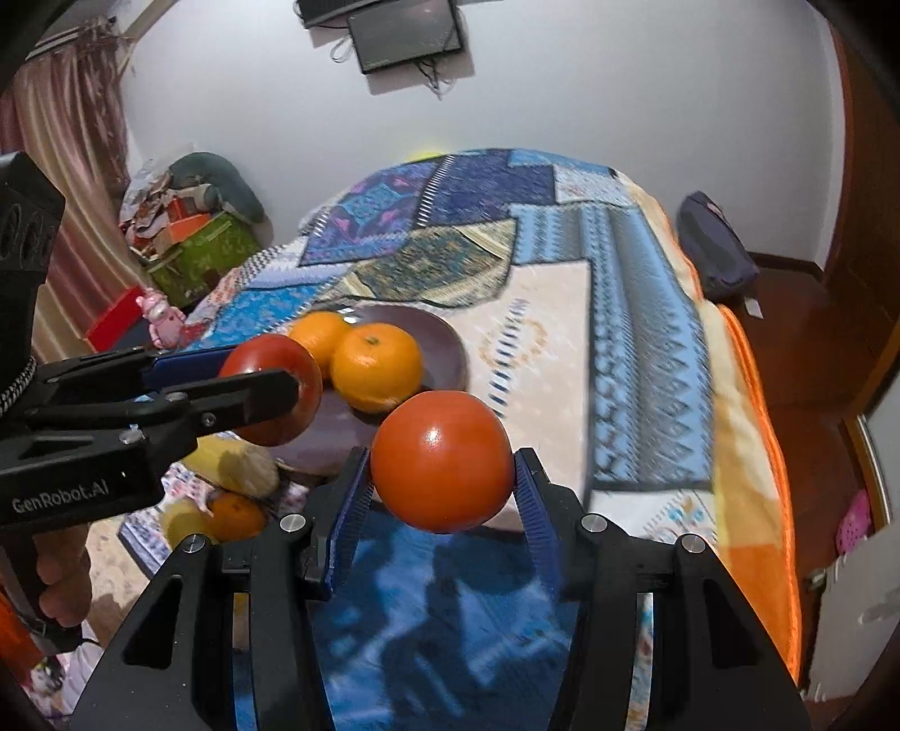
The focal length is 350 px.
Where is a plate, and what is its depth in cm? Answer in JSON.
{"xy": [443, 342], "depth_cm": 29.4}
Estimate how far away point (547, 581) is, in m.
0.069
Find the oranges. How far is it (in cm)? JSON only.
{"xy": [375, 368], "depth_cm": 23.4}
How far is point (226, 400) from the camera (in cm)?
9.9
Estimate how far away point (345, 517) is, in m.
0.082
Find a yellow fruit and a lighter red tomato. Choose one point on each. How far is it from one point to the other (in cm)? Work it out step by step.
Yellow fruit: pixel (236, 463), depth ~ 18.9 cm
Lighter red tomato: pixel (440, 460), depth ~ 9.6 cm
Offset across the image ~ 13.4 cm
Depth offset = 18.9 - 9.6 = 9.3 cm
Distance = sqrt(offset across the image**2 + depth offset**2) = sqrt(13.4**2 + 9.3**2) = 16.3 cm
